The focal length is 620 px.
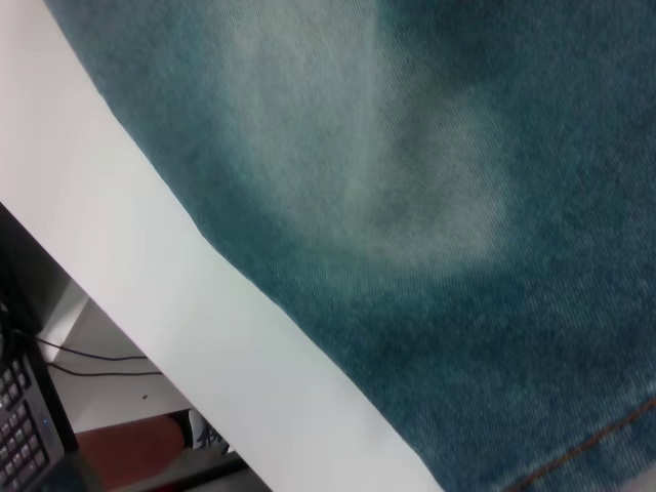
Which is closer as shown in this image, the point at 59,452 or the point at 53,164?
the point at 53,164

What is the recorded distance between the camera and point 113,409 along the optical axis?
2.728 ft

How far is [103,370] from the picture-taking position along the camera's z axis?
77.5 centimetres

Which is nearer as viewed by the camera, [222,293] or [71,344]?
[222,293]

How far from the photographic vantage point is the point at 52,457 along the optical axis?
0.679m

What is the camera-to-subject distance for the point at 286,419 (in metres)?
0.267

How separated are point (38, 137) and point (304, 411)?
237mm

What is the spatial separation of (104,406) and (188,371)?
58.7 centimetres

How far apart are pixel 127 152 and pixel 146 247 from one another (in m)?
0.054

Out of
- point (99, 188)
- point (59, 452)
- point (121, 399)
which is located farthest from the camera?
point (121, 399)

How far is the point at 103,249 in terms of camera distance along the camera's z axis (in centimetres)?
34.1

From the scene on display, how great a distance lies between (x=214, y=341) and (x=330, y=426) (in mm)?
73

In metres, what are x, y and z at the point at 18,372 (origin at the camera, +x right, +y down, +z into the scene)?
(-0.356, 0.141, 0.707)

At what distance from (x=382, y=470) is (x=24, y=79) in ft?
1.020

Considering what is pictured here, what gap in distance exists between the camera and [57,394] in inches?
29.46

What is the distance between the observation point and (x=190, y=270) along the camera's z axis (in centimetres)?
30.6

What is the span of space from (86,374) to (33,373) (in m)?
0.070

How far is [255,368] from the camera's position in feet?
0.910

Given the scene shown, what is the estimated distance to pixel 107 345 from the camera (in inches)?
29.60

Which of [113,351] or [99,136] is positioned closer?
[99,136]

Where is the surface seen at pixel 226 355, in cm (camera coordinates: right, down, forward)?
(-5.0, 5.0, 28.8)

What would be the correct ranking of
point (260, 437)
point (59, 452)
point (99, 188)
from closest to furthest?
point (260, 437) → point (99, 188) → point (59, 452)

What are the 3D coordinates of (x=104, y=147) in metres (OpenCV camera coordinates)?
(-0.126, -0.055, 0.342)
